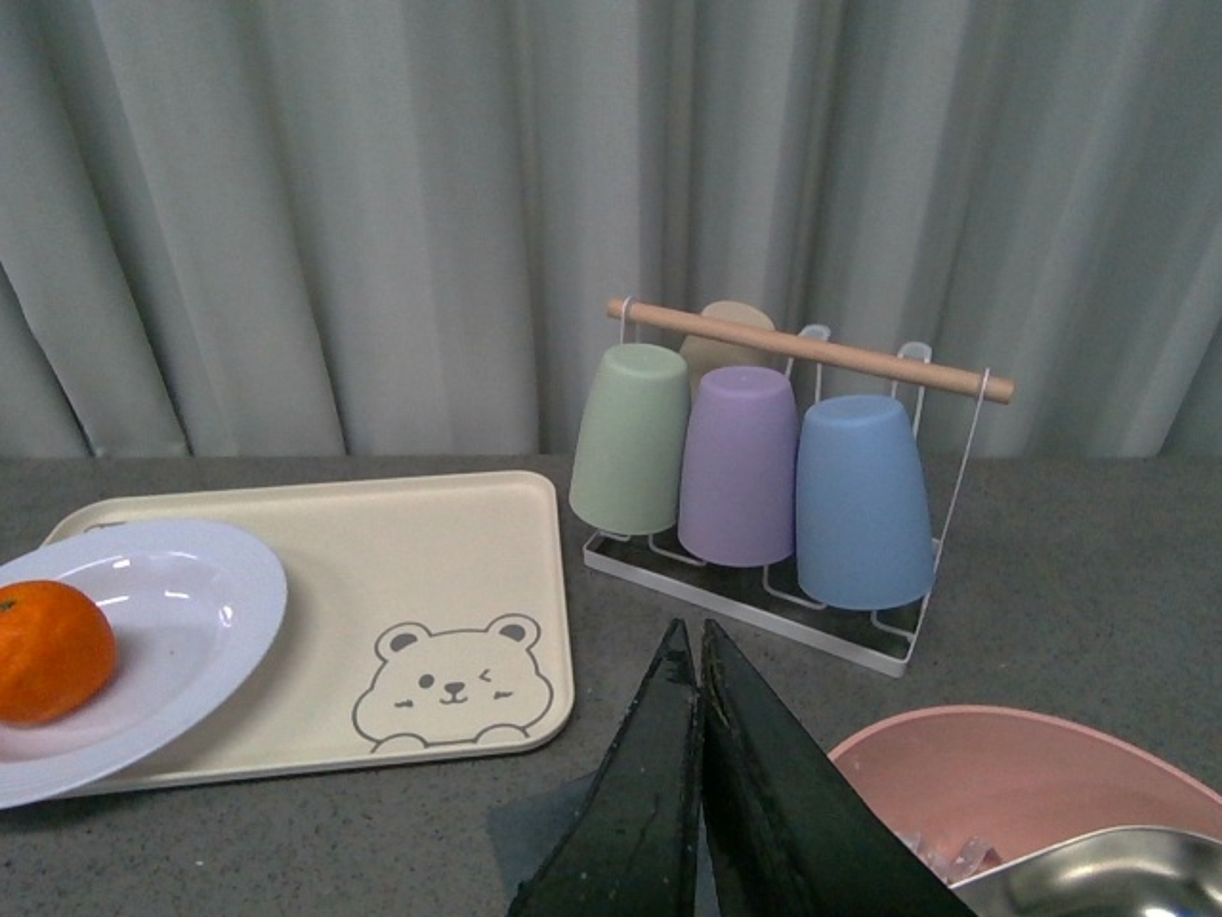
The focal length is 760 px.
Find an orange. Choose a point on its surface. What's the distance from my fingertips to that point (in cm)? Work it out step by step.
Where the fingertips would meet: pixel (671, 638), depth ~ 10.0 cm
Orange: pixel (58, 639), depth ~ 41.2 cm
Forward = object depth - fingertip depth = 41.2 - 10.0 = 31.2 cm
Right of the fingertips ~ -31.1 cm
Down from the fingertips ~ 7.1 cm
Straight-line distance = sqrt(forward**2 + right**2 + down**2) = sqrt(31.2**2 + (-31.1)**2 + 7.1**2) = 44.6 cm
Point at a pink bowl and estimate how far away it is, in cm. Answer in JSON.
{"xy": [1024, 782], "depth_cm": 32.1}
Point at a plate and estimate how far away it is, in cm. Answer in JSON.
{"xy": [188, 591], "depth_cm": 52.6}
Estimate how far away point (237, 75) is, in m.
0.51
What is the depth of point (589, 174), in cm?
57.3
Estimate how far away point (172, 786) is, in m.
0.40
